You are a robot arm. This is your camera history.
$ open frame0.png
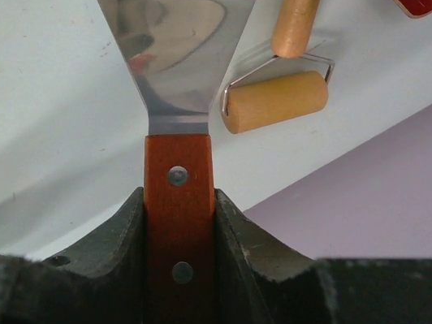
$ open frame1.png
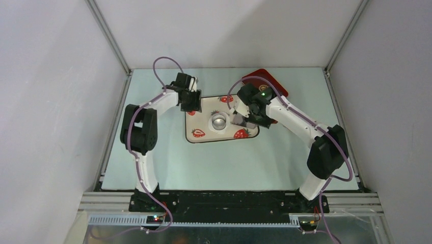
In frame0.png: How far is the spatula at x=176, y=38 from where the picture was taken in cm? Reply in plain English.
I'd say 10.0 cm.

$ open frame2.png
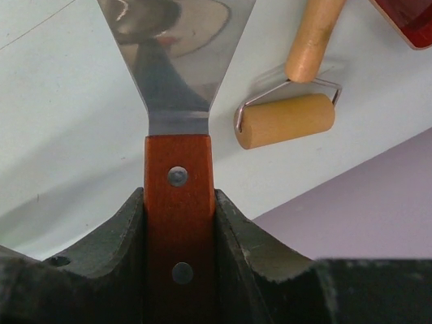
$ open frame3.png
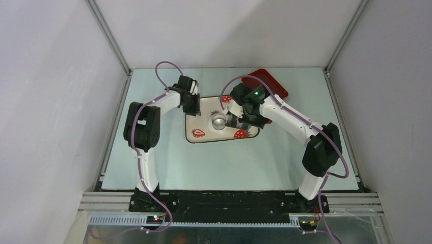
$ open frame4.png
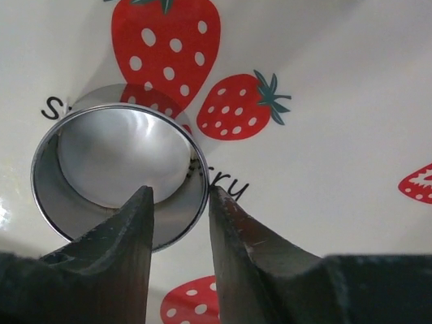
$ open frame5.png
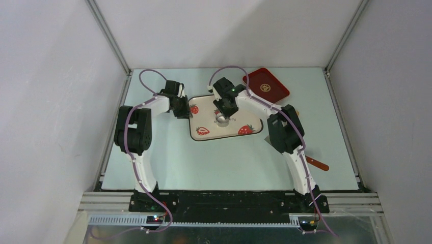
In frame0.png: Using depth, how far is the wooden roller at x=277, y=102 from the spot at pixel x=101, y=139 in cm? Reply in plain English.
About 15.8 cm.

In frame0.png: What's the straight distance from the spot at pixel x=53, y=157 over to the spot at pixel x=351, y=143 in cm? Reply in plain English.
Somewhere around 40.0 cm.

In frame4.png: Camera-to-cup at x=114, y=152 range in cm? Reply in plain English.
Roughly 16.3 cm.

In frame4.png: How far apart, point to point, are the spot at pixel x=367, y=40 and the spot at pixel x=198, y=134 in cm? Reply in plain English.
Looks like 8.6 cm.

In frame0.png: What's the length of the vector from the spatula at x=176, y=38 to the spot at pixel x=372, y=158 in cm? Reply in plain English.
They're about 53.0 cm apart.

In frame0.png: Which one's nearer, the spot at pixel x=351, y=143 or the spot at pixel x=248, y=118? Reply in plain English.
The spot at pixel x=248, y=118.

